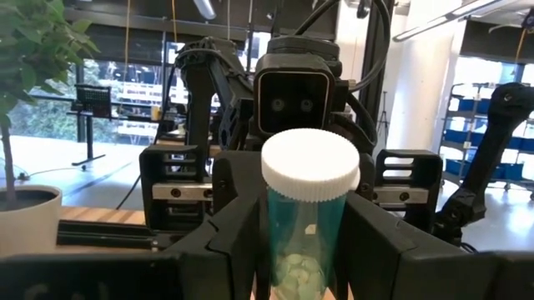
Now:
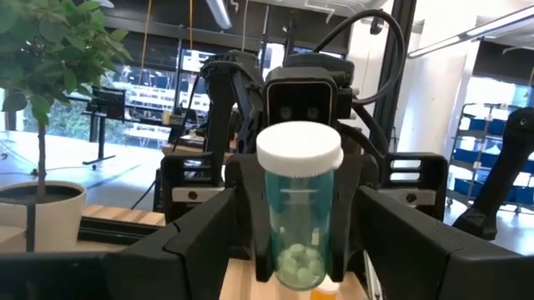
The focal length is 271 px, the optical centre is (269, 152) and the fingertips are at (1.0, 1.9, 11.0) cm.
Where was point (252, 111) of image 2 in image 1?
[233, 99]
